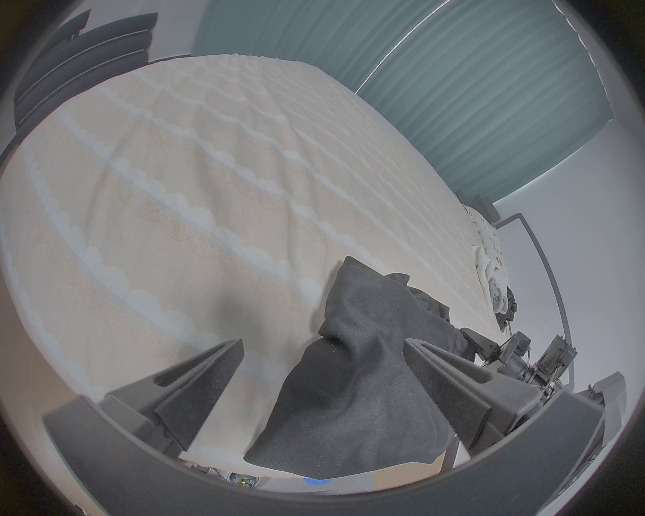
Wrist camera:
Operator: hey which is further back, the spot at pixel (350, 139) or the spot at pixel (218, 298)
Answer in a sentence.
Robot: Between the spot at pixel (218, 298) and the spot at pixel (350, 139), the one that lies farther from the camera is the spot at pixel (350, 139).
Operator: camera to the spot at pixel (311, 213) distance pls
Report lengths in centimeters. Answer in a sentence.
Robot: In camera coordinates, the spot at pixel (311, 213) has a depth of 19.3 cm.
Operator: What's the z-distance of the spot at pixel (457, 179) from the camera in centimeters? Answer in a sentence.
Robot: The camera sees the spot at pixel (457, 179) at a depth of 132.5 cm.
Operator: How far is the spot at pixel (389, 222) from where the picture was taken in centimeters? Answer in a sentence.
Robot: The spot at pixel (389, 222) lies at roughly 28.8 cm from the camera.
Operator: In terms of distance to the camera, which is greater: the spot at pixel (271, 343) or the spot at pixel (469, 198)? Answer in a sentence.
Robot: In terms of distance to the camera, between the spot at pixel (271, 343) and the spot at pixel (469, 198) the larger belongs to the spot at pixel (469, 198).
Operator: Determine the distance from the spot at pixel (218, 298) to the spot at pixel (469, 198). Report lengths in centimeters. Answer in a sentence.
Robot: From the spot at pixel (218, 298) to the spot at pixel (469, 198) it is 218.4 cm.
Operator: Next, the distance between the spot at pixel (457, 179) and the spot at pixel (389, 222). Report lengths in centimeters. Answer in a sentence.
Robot: From the spot at pixel (457, 179) to the spot at pixel (389, 222) it is 172.4 cm.
